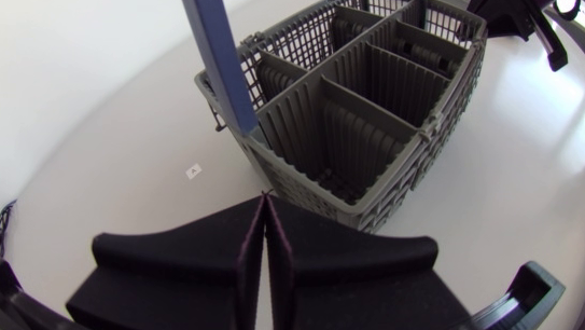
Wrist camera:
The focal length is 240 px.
### What's the range from the camera to pixel column 133, row 29?
39.7 centimetres

### Which object lies further away from the lens, pixel column 213, row 174 or pixel column 317, row 72?
pixel column 213, row 174

### i need the depth for pixel column 469, row 174
19.9 centimetres

### Camera distance of pixel column 177, row 85?
38.4 centimetres

### Estimate the distance between the camera and pixel column 217, row 204.
24.1 centimetres

### depth of pixel column 224, row 153
27.5 centimetres

